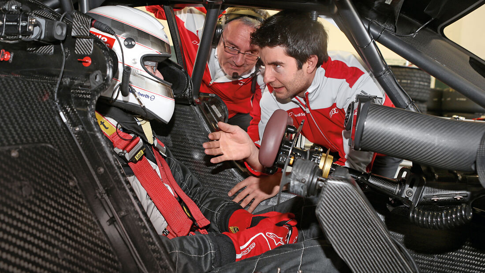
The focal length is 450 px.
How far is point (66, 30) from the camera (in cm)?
89.4
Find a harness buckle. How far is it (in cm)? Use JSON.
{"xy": [132, 152], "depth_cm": 104.5}
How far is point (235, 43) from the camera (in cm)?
156.6
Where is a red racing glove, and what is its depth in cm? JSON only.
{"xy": [264, 235], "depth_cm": 108.1}
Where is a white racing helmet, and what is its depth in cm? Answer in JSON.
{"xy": [138, 59], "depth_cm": 112.5}
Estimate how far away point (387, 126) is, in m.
0.782
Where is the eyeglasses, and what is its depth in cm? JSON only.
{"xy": [237, 52], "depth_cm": 158.5}
